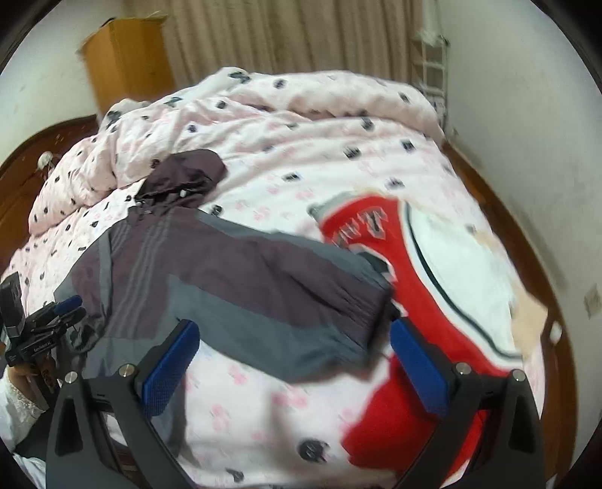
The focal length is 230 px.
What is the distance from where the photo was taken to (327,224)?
0.254m

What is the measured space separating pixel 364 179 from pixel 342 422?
34.1cm

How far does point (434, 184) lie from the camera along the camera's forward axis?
0.317 m

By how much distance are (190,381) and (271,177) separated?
0.347 metres

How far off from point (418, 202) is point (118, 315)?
1.478 feet

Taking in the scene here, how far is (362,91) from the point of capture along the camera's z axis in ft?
1.351

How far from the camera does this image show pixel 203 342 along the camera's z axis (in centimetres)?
21.1

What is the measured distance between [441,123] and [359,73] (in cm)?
79.6

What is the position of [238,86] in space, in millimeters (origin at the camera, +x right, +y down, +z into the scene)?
(-150, -450, 495)

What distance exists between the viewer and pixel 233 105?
1.627 feet

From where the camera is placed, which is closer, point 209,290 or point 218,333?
point 218,333

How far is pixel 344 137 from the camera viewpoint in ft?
1.417

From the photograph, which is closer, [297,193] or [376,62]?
[297,193]

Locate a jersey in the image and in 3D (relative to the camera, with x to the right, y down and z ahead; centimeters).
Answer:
(444,271), at (11.5, 1.4, 15.0)

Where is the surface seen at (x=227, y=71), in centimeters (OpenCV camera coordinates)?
(-31.3, -85.6, 80.6)

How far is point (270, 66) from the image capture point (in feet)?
4.860

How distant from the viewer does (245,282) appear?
239 millimetres

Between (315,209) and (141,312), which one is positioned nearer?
(141,312)
